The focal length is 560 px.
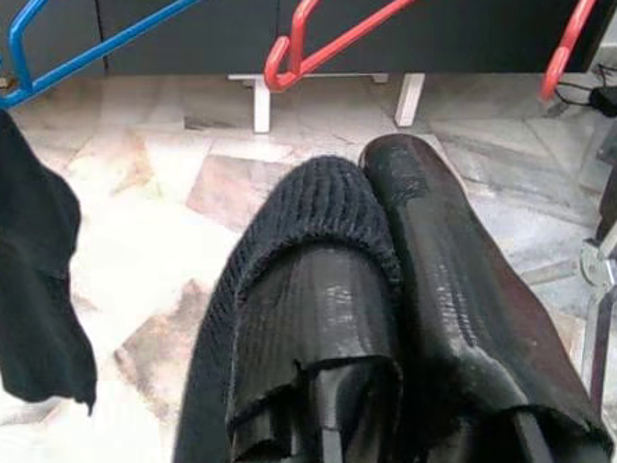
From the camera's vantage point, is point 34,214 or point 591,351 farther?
point 591,351

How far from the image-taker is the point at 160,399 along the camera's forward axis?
90.5 centimetres

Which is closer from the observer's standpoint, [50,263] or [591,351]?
[50,263]

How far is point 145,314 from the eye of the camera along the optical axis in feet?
3.330

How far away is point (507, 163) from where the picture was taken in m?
1.443

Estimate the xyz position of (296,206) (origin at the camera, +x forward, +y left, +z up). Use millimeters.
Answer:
(70, 2, 3)

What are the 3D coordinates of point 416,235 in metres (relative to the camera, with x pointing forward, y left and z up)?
(0.069, -0.013, 0.000)

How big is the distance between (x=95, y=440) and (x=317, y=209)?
0.903 m

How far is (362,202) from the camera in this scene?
7.1 centimetres

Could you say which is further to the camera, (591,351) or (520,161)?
(520,161)

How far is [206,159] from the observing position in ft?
4.425

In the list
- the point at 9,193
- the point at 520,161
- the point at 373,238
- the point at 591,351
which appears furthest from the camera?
the point at 520,161

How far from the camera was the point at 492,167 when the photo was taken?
1.428 metres

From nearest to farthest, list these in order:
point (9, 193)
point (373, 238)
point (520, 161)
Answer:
point (373, 238) → point (9, 193) → point (520, 161)

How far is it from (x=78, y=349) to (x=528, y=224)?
100.4cm

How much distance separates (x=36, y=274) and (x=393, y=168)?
0.549 m

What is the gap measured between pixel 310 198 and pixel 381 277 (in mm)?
14

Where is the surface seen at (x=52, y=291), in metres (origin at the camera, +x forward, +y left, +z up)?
(0.570, 0.266, -0.062)

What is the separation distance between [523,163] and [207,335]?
1.480 m

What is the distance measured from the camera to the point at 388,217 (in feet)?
0.243

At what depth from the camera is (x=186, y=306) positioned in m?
1.036

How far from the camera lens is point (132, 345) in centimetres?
96.9

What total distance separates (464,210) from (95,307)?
3.386 ft
